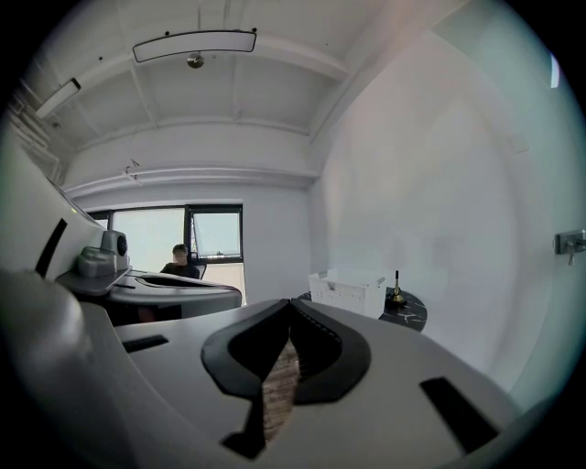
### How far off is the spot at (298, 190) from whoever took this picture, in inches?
Estimated at 89.0in.

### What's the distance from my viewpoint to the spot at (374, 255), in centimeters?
107.1cm or so.

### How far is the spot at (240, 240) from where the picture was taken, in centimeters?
215.0cm or so.

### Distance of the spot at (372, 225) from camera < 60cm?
no

